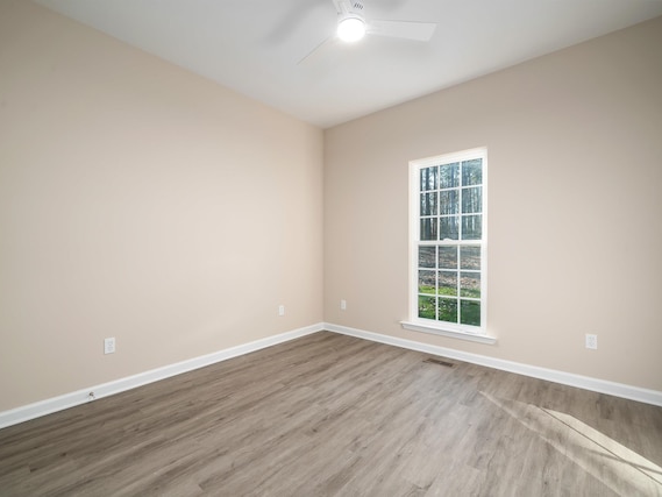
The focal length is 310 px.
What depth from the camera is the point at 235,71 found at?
10.1ft

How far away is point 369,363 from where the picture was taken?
323 cm

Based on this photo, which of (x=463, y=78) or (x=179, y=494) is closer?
(x=179, y=494)

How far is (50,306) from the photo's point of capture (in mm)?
2263

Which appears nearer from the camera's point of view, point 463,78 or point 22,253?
point 22,253

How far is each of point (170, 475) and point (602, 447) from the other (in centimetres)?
248

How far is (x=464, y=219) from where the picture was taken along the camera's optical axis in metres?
3.41

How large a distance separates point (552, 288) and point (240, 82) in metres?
3.63

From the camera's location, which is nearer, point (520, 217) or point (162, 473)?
point (162, 473)

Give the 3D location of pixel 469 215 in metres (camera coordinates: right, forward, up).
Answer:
(1.48, 3.37, 0.35)

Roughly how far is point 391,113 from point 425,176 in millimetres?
899

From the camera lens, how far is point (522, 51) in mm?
2772

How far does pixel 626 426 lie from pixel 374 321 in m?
2.42

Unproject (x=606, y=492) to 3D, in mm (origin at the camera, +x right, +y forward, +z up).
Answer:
(1345, 1539, -1192)

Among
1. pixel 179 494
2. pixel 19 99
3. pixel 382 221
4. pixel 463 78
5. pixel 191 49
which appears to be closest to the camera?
pixel 179 494

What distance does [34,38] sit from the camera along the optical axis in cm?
218

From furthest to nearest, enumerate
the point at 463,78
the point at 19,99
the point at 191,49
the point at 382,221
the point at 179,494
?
1. the point at 382,221
2. the point at 463,78
3. the point at 191,49
4. the point at 19,99
5. the point at 179,494

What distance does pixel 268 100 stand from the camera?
368 cm

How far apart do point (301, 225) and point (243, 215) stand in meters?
0.95

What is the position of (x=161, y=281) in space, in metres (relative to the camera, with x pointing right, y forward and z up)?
(-1.57, 2.87, -0.30)

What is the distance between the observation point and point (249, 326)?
3.62 meters

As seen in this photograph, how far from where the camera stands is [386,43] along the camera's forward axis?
2.62 m

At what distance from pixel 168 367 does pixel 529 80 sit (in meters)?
4.28
